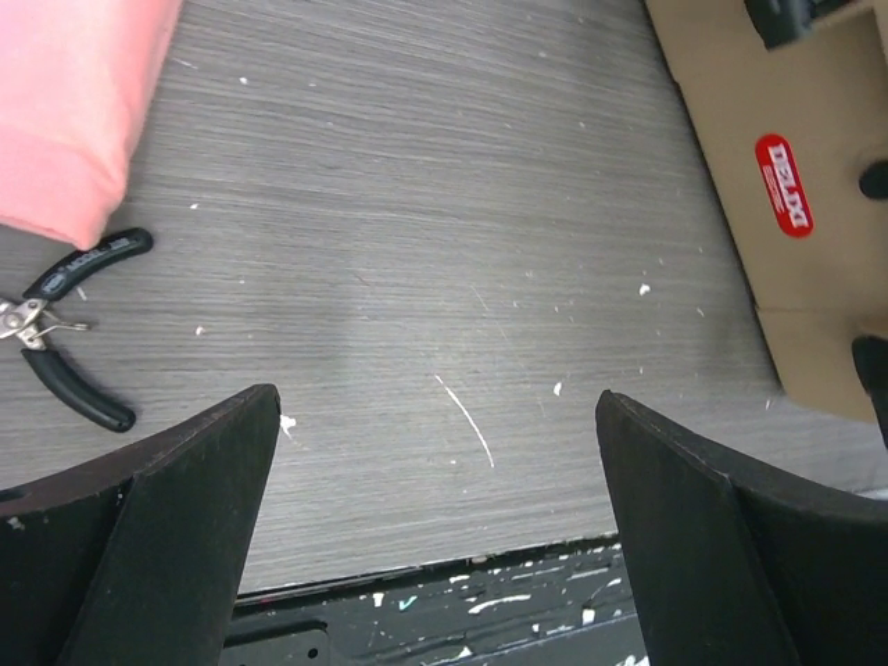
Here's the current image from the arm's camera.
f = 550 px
**Question:** When the dark tool handle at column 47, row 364 is moved to the red label, does it go right or left in the photo?
**Answer:** Right.

**Question:** To reach the red label, which is stationary, would the dark tool handle move closer to the camera or farther from the camera?
**Answer:** Farther.

**Question:** With respect to the red label, does the dark tool handle appear down or up in the frame?
**Answer:** Down.

